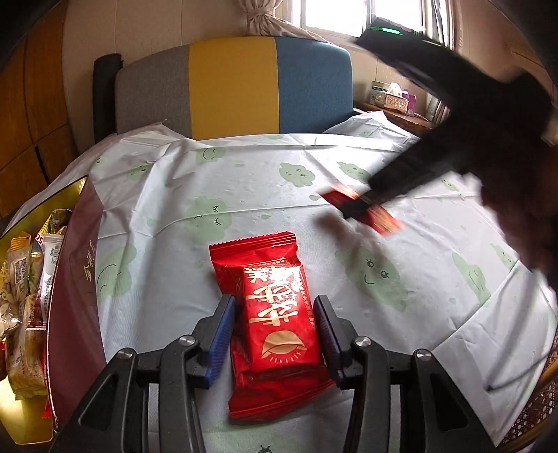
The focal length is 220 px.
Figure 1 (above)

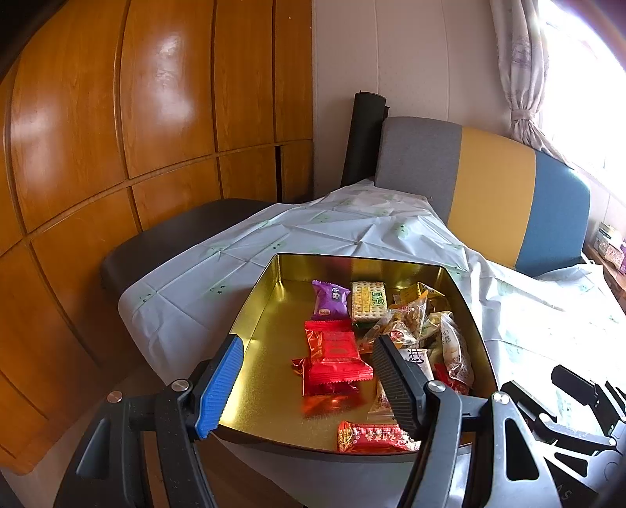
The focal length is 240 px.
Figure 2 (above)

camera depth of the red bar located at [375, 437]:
168 millimeters
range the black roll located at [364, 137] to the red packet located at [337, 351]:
1139 millimeters
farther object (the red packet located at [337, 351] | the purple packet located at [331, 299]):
the purple packet
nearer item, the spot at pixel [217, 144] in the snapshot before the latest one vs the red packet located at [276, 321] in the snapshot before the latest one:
the red packet located at [276, 321] in the snapshot before the latest one
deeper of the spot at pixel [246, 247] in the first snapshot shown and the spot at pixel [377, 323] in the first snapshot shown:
the spot at pixel [246, 247] in the first snapshot shown
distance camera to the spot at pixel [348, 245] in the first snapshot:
169 millimeters
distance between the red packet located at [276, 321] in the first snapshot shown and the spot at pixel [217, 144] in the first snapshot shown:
335 millimeters
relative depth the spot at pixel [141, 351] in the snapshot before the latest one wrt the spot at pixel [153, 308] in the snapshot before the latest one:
-22 millimeters
